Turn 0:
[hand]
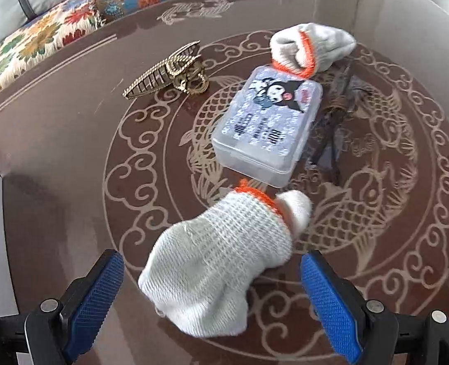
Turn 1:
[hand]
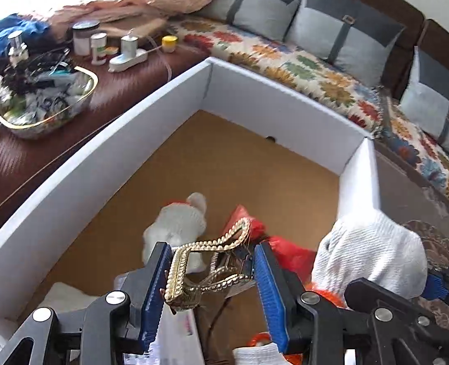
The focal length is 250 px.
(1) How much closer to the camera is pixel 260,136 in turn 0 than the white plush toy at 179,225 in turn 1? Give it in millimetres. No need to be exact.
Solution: 95 mm
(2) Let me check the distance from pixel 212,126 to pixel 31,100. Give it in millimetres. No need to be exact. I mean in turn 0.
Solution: 285 mm
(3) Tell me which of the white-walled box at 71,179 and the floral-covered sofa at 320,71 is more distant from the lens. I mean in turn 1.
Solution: the floral-covered sofa
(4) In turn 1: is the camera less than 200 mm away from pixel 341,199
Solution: no
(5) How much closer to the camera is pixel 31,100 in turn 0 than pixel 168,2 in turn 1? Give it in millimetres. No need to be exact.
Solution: 618 mm
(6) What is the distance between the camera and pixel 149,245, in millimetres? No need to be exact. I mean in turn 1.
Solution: 231 mm
